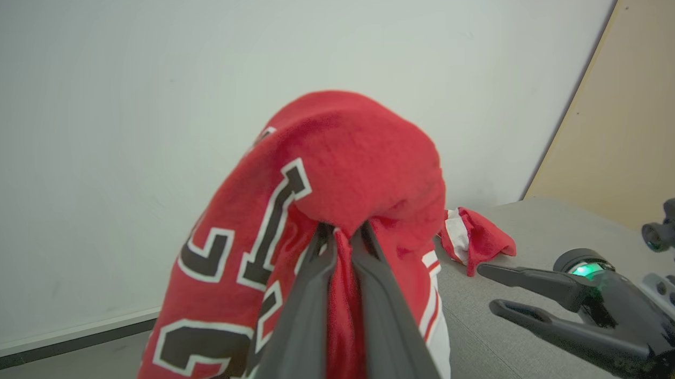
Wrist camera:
Q1. Please tell me the depth of the point at column 500, row 147 as seen from the camera. (in mm) No need to be exact.
A1. approx. 1222 millimeters

Q2. Estimate depth: the point at column 548, row 365. (in mm) No need to be exact.
A2. approx. 380 millimeters

Q3. How long would a straight line from the point at column 494, row 357 to the point at column 577, row 179 be, in mm? No need to be exact.
A3. approx. 1335 millimeters

Q4. Where along the depth axis is the point at column 577, row 179, counting from the camera, in mm? No need to be exact.
A4. approx. 1283 millimeters

Q5. How much more depth does the point at column 56, row 310 have than the point at column 323, row 164, in mm? No need to be exact.
A5. approx. 433 millimeters

Q6. How far into the scene is the point at column 463, row 150, counting from the camera, in mm? No need to be exact.
A6. approx. 1074 millimeters

Q7. Compute the depth of the point at column 494, row 357 in camera coordinates. (in mm) No need to be exact.
A7. approx. 407 millimeters

